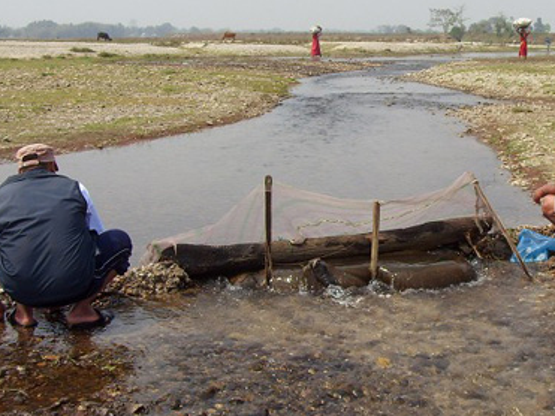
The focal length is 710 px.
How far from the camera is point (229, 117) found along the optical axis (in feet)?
79.7

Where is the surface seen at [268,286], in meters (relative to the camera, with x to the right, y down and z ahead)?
(-0.10, 0.92, 8.45)

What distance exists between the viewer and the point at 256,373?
6.34m

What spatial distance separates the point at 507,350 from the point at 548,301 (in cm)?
148

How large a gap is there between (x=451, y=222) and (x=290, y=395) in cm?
416

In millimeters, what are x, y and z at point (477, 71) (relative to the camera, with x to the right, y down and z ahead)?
(11529, -7883, 40056)

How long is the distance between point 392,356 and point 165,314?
254 cm

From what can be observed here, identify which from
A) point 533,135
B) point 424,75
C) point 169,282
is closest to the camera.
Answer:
point 169,282

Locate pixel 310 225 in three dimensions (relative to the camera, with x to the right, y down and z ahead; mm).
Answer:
(423, 216, 9066)

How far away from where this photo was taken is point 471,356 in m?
6.54

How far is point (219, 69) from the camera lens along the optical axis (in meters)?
43.6

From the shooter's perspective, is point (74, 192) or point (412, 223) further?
point (412, 223)

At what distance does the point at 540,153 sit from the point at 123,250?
37.2ft

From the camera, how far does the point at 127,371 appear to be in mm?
6440

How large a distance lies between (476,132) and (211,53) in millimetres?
46900

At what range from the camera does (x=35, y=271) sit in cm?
677

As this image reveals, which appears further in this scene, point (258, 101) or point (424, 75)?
point (424, 75)

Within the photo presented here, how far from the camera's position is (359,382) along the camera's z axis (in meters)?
6.10

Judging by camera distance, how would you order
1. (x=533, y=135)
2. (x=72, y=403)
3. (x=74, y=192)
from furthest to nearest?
(x=533, y=135)
(x=74, y=192)
(x=72, y=403)

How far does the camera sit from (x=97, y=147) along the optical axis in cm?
1845

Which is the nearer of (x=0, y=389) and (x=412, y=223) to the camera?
(x=0, y=389)

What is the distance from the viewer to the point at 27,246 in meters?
6.79

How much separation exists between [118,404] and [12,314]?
7.03 ft
